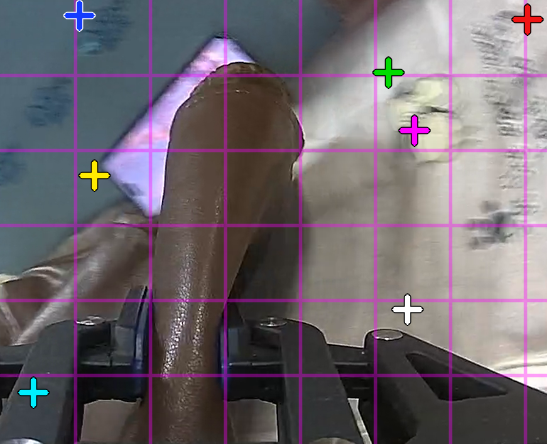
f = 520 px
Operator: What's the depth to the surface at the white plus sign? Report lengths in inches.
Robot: 6.7in
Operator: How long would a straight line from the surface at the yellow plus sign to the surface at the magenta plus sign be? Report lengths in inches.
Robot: 12.7in
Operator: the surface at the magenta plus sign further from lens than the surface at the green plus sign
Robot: Nope
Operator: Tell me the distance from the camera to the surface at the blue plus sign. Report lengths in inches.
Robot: 14.4in
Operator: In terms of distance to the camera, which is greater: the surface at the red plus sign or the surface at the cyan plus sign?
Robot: The surface at the red plus sign
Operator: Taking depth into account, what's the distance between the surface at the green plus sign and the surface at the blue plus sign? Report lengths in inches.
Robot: 9.4in
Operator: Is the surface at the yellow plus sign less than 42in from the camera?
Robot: Yep
